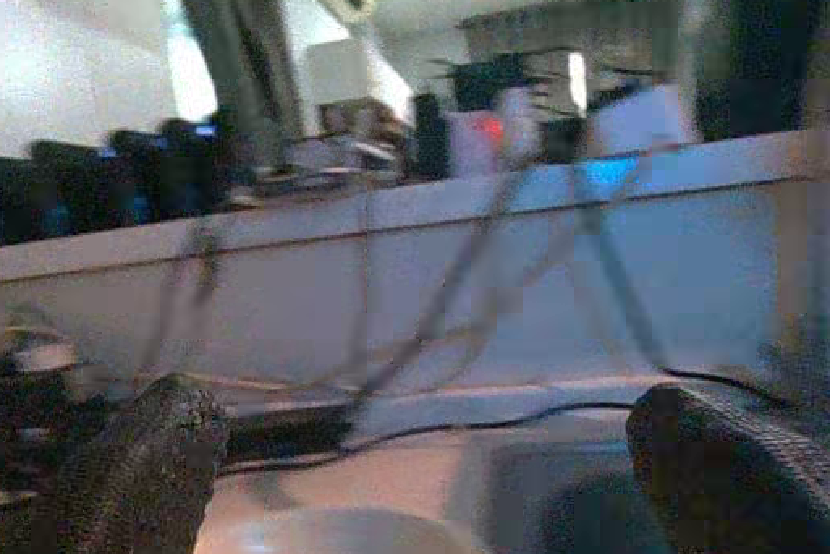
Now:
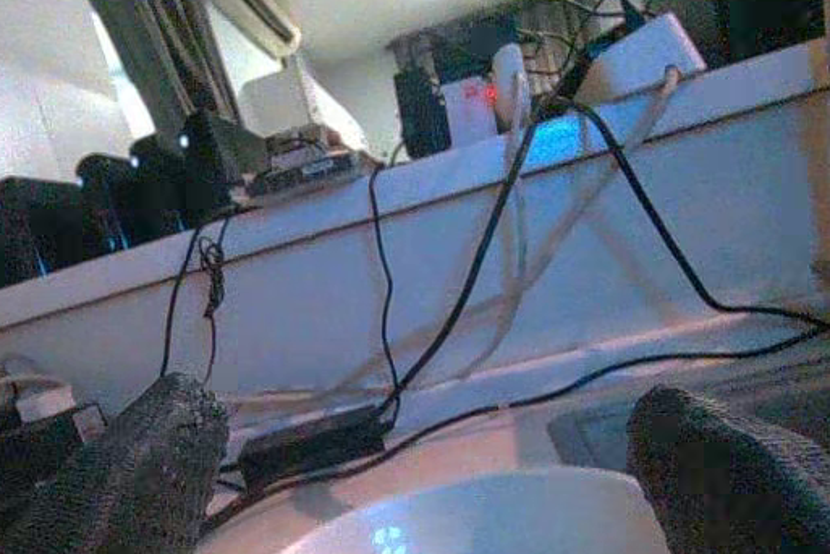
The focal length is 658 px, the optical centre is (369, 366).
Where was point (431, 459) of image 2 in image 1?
[379, 465]
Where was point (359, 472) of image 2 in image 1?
[319, 466]
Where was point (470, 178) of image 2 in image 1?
[458, 210]
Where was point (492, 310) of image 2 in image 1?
[463, 334]
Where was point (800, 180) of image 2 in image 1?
[769, 259]
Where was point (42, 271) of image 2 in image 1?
[61, 230]
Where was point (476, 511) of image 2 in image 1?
[359, 536]
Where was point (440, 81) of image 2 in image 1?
[457, 106]
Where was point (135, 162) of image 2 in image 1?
[163, 141]
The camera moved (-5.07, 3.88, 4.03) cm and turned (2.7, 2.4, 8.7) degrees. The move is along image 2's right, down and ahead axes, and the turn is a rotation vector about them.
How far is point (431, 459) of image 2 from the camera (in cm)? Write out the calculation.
Same point in image 1: (379, 465)
Lens distortion: small
Corrected for the turn = (379, 465) rotated by (-2.7, -2.4, -8.7) degrees = (369, 496)
Shift in x = 369 − 431 = -62 px
Pixels from centre = 369 − 369 = 0 px
Depth = (focal length × move right − pixels from centre × move ahead) ÷ shift = (658 × (-5.07) − 0 × 4.03) ÷ (-62) = (-3336.06 − 0) ÷ (-62) = -3336.06 ÷ (-62) = 53.8 cm
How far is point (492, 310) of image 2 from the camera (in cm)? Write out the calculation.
Same point in image 1: (463, 334)
Lens distortion: small
Corrected for the turn = (463, 334) rotated by (-2.7, -2.4, -8.7) degrees = (431, 353)
Shift in x = 431 − 492 = -61 px
Pixels from centre = 431 − 369 = 62 px
Depth = (focal length × move right − pixels from centre × move ahead) ÷ shift = (658 × (-5.07) − 62 × 4.03) ÷ (-61) = (-3336.06 − 249.86) ÷ (-61) = -3585.92 ÷ (-61) = 58.8 cm
